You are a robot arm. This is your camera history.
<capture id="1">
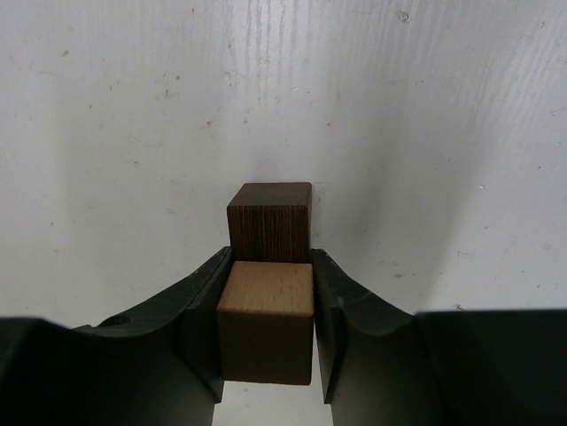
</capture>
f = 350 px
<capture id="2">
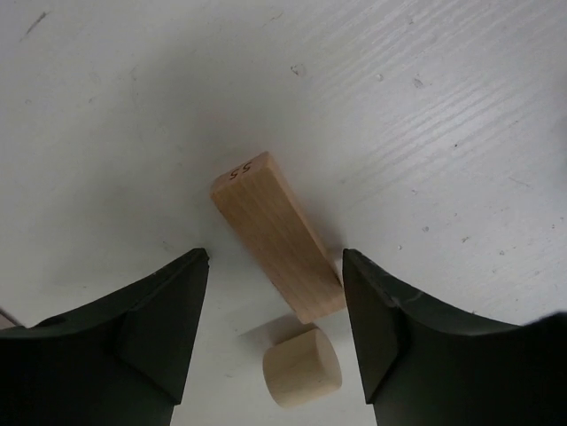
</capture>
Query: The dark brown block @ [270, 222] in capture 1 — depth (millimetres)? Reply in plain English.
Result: The dark brown block @ [270, 222] in capture 1 sits about 123 millimeters away.
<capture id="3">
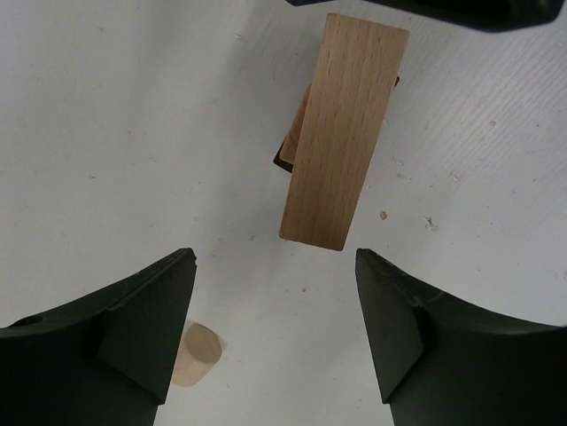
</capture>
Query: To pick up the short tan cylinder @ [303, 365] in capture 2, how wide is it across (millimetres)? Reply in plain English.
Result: It's about 37 millimeters across.
